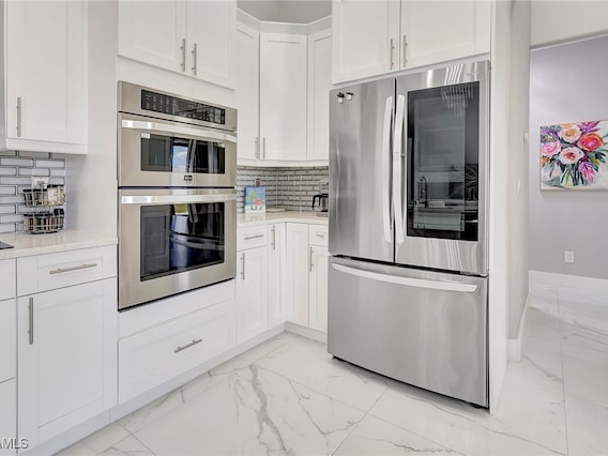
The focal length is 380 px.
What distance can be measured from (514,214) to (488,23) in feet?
4.19

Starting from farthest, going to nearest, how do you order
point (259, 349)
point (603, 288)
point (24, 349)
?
point (603, 288) → point (259, 349) → point (24, 349)

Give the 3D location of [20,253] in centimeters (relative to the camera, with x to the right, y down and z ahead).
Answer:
(-113, 10, 149)

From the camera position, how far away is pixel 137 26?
1916 millimetres

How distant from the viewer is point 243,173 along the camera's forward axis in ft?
11.3

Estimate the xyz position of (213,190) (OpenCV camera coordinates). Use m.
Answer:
(-0.56, -0.24, 2.35)

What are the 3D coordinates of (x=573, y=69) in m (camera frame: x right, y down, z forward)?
(3.16, -1.87, 4.53)

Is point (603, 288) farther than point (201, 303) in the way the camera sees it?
Yes

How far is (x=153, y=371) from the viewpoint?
6.73 ft

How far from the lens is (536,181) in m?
4.91

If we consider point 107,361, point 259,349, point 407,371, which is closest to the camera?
point 107,361

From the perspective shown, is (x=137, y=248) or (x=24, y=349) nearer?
(x=24, y=349)

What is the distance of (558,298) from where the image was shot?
423 cm

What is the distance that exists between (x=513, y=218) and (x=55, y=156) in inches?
113

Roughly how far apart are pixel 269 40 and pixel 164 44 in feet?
4.11

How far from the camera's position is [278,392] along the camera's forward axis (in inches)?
87.6

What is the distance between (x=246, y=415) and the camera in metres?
1.99

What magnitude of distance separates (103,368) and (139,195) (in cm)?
86

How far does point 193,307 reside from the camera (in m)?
2.27

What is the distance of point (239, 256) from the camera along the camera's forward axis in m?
2.60

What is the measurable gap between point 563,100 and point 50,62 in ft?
17.2

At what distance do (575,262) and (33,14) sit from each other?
5607 millimetres

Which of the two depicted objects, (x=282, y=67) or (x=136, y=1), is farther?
(x=282, y=67)
